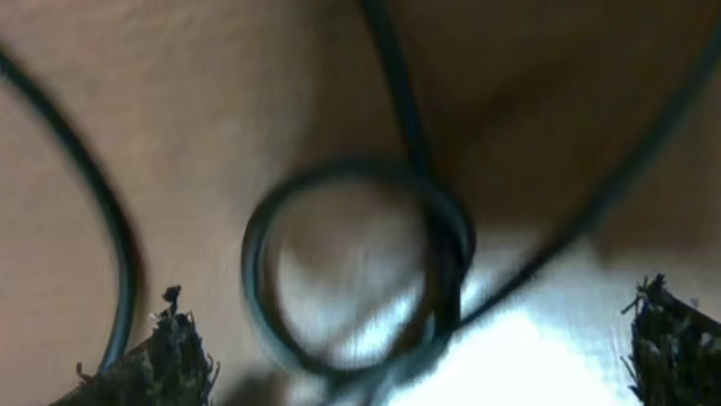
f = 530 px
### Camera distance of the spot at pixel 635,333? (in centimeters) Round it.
10cm

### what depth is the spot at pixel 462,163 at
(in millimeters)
115mm

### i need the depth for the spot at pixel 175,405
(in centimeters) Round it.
9cm

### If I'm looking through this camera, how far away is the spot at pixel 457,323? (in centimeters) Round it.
12cm

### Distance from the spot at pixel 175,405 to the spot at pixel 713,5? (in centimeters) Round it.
12cm

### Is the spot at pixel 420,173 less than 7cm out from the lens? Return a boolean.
False

